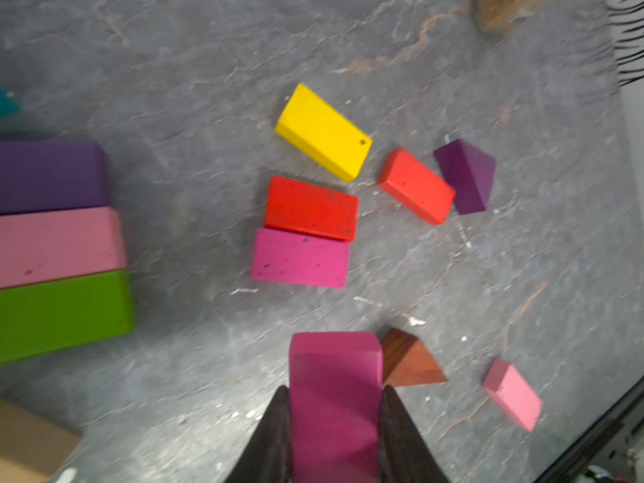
Next: pixel (225, 452) or pixel (434, 100), which is closer to the camera? Answer in a sentence.
Between pixel (225, 452) and pixel (434, 100), the one more in the foreground is pixel (225, 452).
Next: pixel (585, 239) or pixel (462, 127), which is closer to the camera? Answer in a sentence.
Between pixel (585, 239) and pixel (462, 127), the one more in the foreground is pixel (462, 127).
Please give distance of pixel (513, 211) from pixel (225, 452). (in mm) Roughly is fine. Answer in a sentence.
Measured point to point, pixel (513, 211) and pixel (225, 452) are 306 mm apart.
